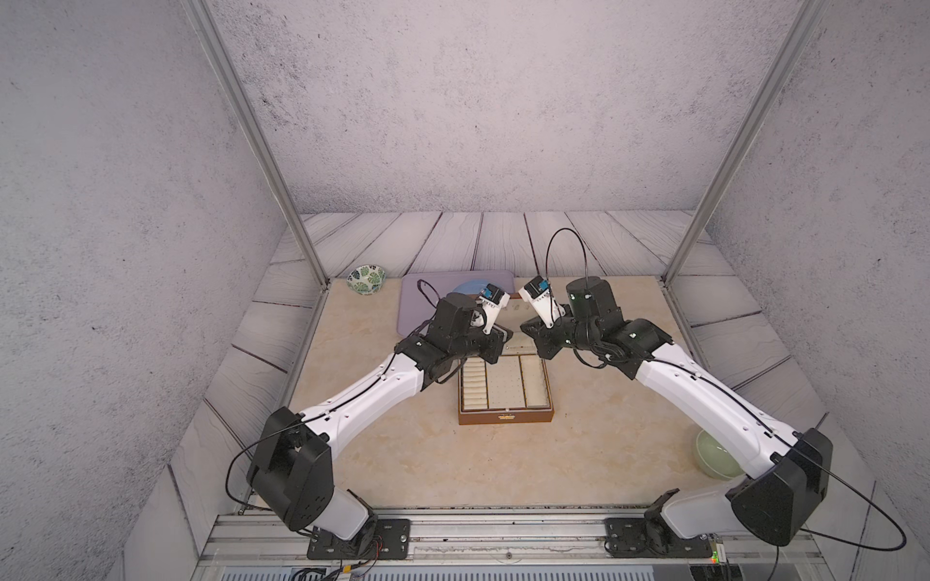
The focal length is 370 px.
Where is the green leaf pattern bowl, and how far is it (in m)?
(365, 279), 1.218 m
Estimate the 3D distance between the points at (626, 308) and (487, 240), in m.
0.491
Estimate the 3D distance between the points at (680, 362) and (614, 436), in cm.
46.3
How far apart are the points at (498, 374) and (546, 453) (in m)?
0.216
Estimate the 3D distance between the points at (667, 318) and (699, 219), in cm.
30.6
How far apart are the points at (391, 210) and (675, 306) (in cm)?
96.5
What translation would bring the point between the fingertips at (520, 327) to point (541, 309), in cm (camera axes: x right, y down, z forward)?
2.7, -3.9, -9.6
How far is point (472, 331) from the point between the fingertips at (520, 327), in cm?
14.0
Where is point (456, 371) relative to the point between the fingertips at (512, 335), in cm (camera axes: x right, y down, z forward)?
-11.9, 6.5, -7.3
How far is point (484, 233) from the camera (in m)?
1.133
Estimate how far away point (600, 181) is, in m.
1.005
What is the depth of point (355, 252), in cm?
118.9
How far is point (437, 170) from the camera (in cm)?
98.5
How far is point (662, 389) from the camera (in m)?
0.508
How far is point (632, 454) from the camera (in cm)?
85.9
